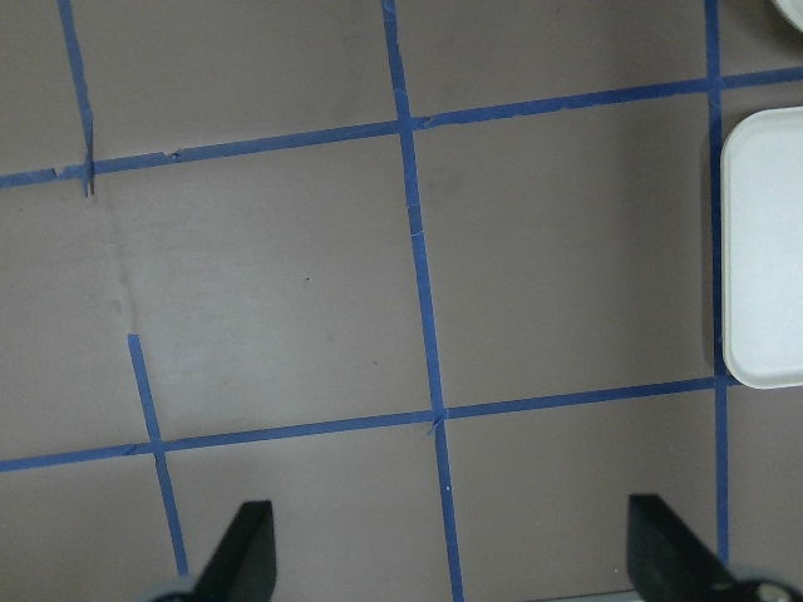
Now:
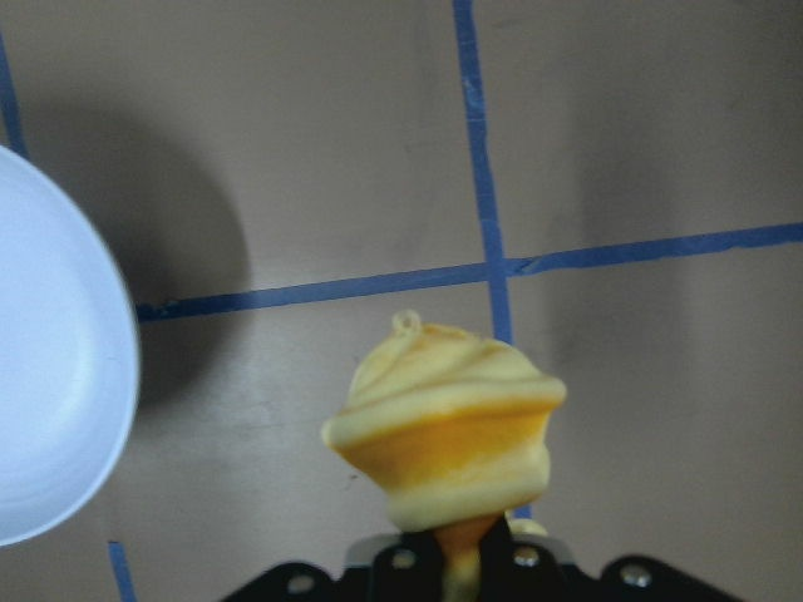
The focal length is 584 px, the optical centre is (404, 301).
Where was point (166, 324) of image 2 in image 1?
[174, 167]
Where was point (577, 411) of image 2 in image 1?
[463, 227]
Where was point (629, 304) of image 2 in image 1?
[494, 149]
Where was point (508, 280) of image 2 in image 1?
[413, 132]
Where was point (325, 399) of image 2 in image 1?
[288, 221]
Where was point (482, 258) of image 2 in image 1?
[395, 117]
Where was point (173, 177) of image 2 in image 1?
[181, 59]
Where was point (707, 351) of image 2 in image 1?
[547, 182]
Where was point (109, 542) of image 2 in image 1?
[128, 333]
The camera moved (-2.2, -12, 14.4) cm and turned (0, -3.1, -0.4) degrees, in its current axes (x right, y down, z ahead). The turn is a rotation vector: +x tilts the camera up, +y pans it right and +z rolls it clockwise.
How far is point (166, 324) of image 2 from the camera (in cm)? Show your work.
Match in image 1: (174, 167)
Lens distortion: small
Without the rotation = (174, 167) rotated by (0, 3.1, 0.4) degrees = (211, 168)
Disparity in y = 168 - 324 = -156 px
Pixels from centre = 168 - 301 = -133 px
Depth = (focal length × move down - pixels from centre × move ahead) / disparity = (584 × (-12) - (-133) × 14.4) / (-156) = (-7008 - (-1915.2)) / (-156) = -5092.8 / (-156) = 32.6 cm
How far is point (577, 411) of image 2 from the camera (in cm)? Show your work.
Match in image 1: (463, 227)
Lens distortion: small
Without the rotation = (463, 227) rotated by (0, 3.1, 0.4) degrees = (496, 227)
Disparity in y = 227 - 411 = -184 px
Pixels from centre = 227 - 301 = -74 px
Depth = (focal length × move down - pixels from centre × move ahead) / disparity = (584 × (-12) - (-74) × 14.4) / (-184) = (-7008 - (-1065.6)) / (-184) = -5942.4 / (-184) = 32.3 cm
